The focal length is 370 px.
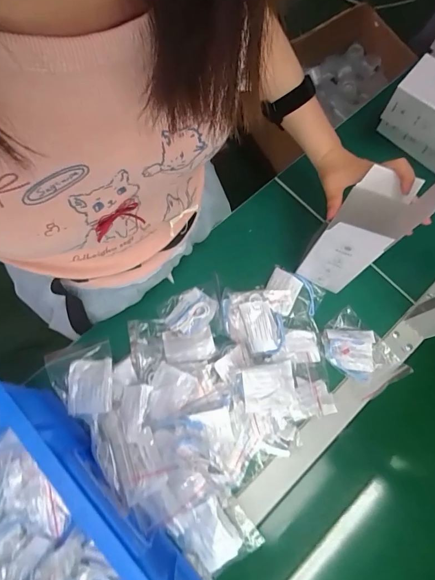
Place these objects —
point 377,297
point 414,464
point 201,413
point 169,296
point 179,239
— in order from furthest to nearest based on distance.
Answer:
point 414,464 > point 377,297 > point 169,296 > point 201,413 > point 179,239

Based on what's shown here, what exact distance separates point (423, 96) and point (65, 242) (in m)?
0.52

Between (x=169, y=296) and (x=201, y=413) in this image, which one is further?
(x=169, y=296)

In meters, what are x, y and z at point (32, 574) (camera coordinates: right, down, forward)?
(-0.208, 0.319, 0.426)

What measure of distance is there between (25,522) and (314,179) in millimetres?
616

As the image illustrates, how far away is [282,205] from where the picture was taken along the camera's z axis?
2.023ft

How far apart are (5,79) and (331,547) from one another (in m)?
1.06

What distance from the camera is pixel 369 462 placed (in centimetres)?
92.1

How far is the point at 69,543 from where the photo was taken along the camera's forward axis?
44.6 cm

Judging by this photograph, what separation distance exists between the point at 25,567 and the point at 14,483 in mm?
89

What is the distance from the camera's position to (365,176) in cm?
42.9

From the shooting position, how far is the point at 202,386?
1.609 ft

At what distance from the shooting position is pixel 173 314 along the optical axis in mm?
549

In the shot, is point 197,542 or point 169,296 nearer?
point 197,542

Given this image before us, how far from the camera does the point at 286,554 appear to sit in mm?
900

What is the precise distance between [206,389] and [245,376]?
55mm

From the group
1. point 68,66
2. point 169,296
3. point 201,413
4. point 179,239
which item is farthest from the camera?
point 169,296

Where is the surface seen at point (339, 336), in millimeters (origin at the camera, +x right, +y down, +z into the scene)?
(174, 67, 537)

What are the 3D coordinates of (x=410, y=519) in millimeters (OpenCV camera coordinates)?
(401, 477, 795)

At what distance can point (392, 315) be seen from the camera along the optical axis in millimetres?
627

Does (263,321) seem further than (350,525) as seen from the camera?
No

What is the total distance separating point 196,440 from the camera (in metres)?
0.46

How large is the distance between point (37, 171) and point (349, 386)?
19.09 inches
